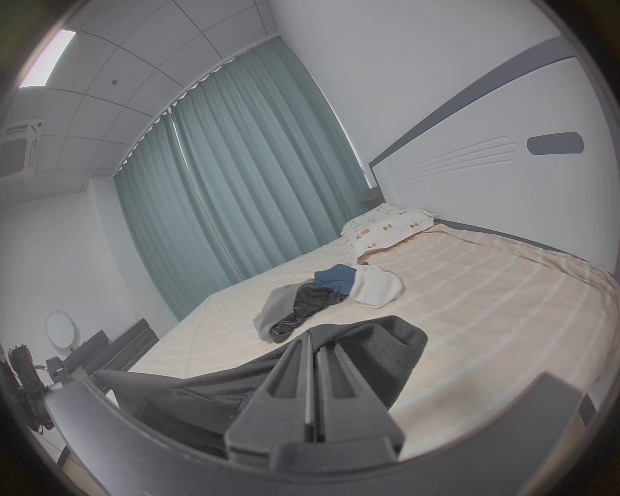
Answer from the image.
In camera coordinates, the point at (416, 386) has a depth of 8 in.
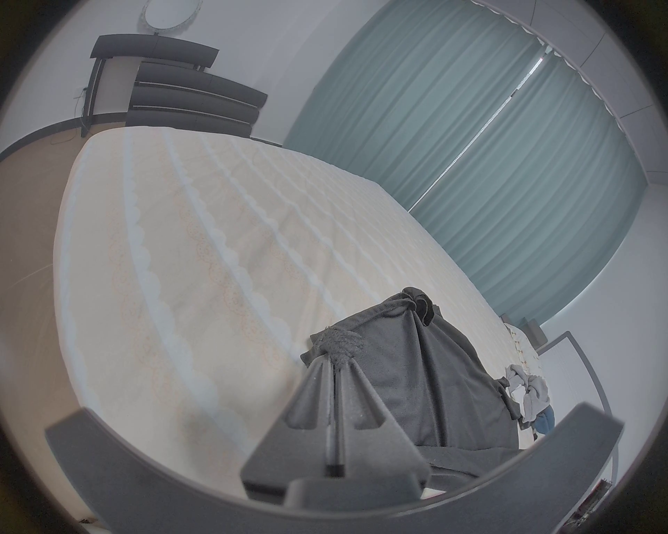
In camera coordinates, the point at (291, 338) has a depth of 6 in.
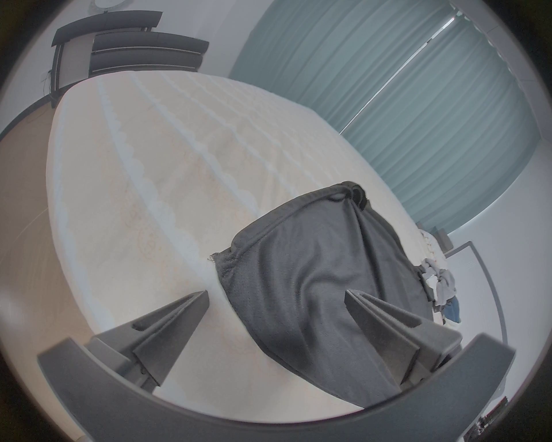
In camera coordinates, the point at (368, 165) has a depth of 37 in.
